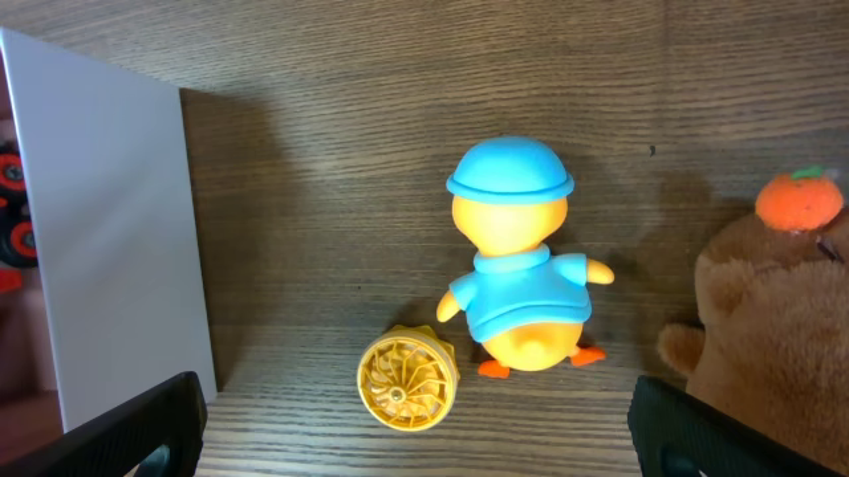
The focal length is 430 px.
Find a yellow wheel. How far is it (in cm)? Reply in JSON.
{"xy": [407, 375], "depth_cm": 21.3}
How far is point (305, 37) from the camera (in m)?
0.23
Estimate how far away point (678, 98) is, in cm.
19.9
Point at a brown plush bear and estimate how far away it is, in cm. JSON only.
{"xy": [762, 362], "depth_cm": 14.6}
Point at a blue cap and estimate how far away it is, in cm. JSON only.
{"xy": [511, 172], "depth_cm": 17.3}
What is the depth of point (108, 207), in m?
0.20
